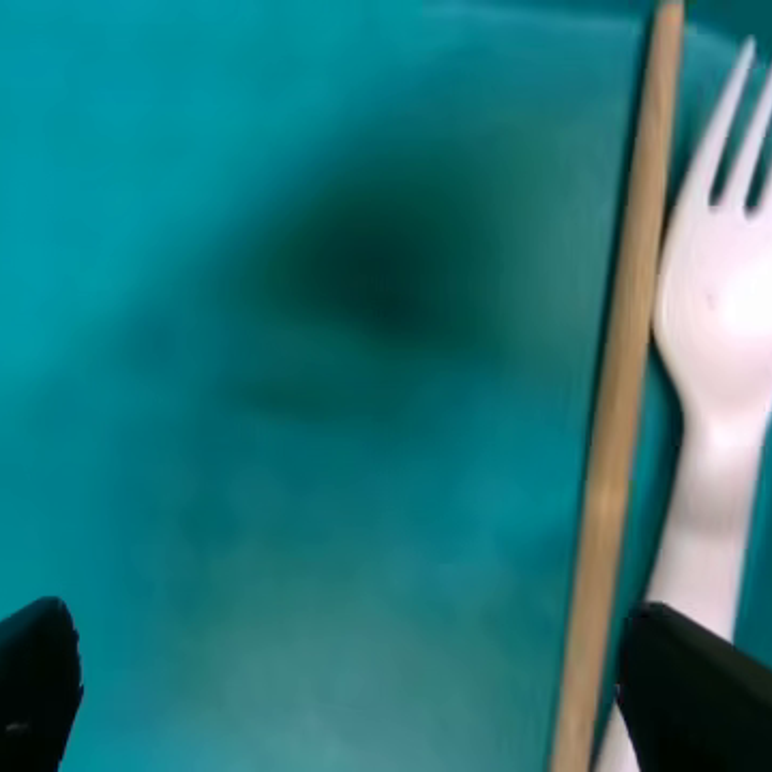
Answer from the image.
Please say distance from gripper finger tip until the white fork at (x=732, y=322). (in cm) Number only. 8.0
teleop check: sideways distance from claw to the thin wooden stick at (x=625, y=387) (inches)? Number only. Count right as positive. +1.9
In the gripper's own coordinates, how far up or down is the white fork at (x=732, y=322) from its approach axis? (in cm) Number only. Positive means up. +3.3
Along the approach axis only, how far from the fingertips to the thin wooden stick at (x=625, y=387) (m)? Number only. 0.039
